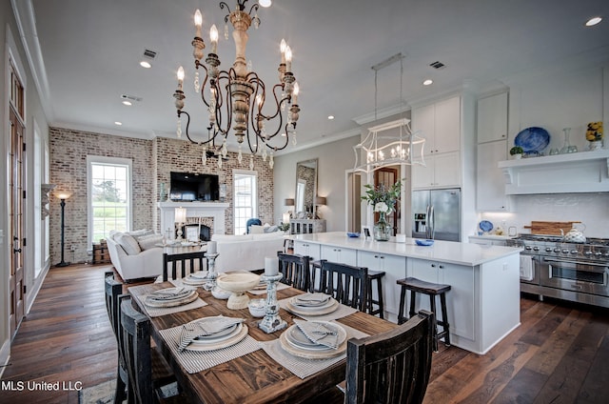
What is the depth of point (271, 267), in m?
1.434
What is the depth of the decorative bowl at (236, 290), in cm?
172.6
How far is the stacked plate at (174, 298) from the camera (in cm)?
183.5
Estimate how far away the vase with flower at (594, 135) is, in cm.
376.4
